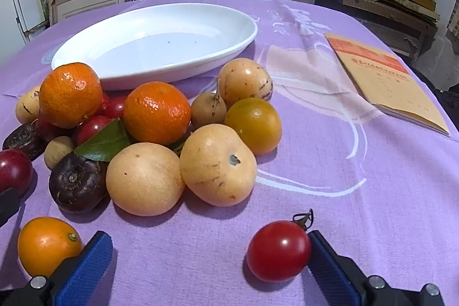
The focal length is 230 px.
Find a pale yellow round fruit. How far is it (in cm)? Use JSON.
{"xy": [145, 183], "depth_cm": 11.3}
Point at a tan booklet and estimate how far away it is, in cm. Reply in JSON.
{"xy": [377, 72], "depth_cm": 23.3}
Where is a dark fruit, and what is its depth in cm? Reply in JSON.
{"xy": [78, 180], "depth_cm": 12.4}
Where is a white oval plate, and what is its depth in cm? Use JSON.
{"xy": [180, 40], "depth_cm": 26.9}
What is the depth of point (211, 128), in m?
0.121
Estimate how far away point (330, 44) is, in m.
0.280
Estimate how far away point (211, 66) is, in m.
0.193
